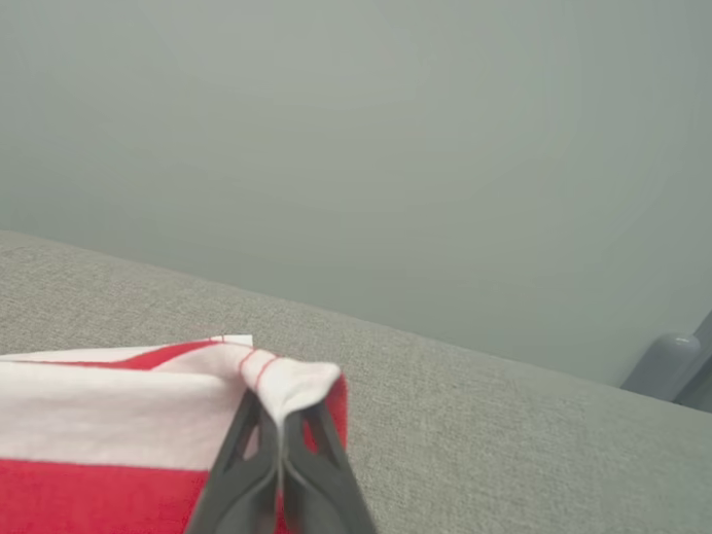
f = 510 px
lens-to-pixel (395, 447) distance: 16.9 cm
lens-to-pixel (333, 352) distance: 20.9 cm
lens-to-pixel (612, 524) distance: 15.7 cm
